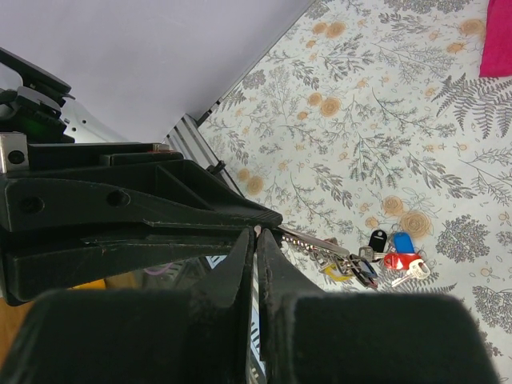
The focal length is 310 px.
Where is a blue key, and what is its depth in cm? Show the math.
Location: (402, 242)
Edge pixels: (399, 232), (405, 252)
Span in the image = √((405 − 399)² + (252 − 232)²) = 21 px
Physical span ≈ 2.9 cm
Depth = focal length × physical span ÷ span in the image = 310 × 2.9 ÷ 21 = 42.8 cm
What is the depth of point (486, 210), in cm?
39.4
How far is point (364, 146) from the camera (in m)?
0.51
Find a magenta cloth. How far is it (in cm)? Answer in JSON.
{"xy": [497, 59], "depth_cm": 43.3}
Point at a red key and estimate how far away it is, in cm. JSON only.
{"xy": [394, 260], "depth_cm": 43.1}
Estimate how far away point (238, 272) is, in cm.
9.1
